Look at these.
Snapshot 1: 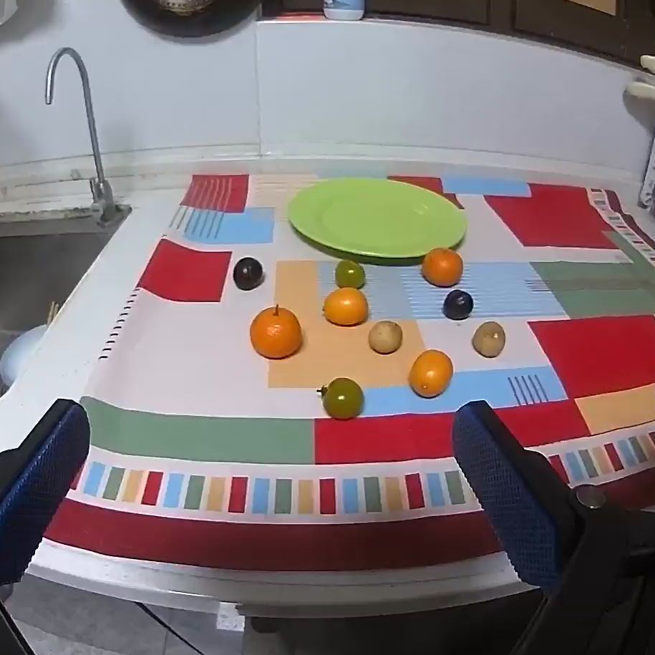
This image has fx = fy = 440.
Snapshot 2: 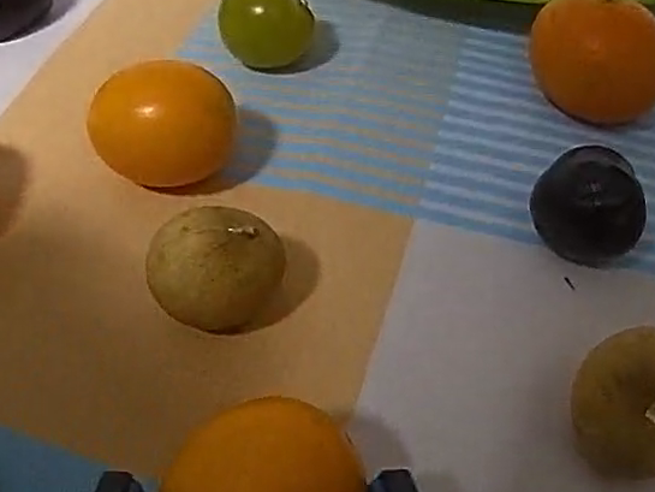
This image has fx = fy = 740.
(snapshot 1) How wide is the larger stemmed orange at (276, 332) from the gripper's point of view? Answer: ~4.0cm
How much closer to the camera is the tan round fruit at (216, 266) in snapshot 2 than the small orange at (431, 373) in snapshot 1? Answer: 14.5cm
